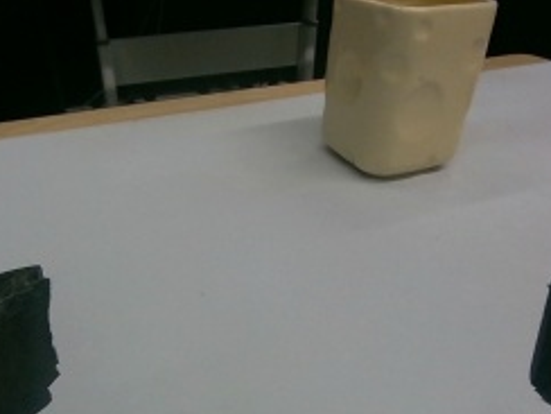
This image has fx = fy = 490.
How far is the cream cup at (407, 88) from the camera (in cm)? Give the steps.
Physical size ≈ 9.7 cm
Edges: (326, 88), (473, 88)
Size in the image = 473 - 326 = 147 px
Distance from the camera = focal length × physical size / size in the image = 490 × 9.7 / 147 = 32.3 cm
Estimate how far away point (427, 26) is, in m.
0.284
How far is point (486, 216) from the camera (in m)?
0.312
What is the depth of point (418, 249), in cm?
28.1
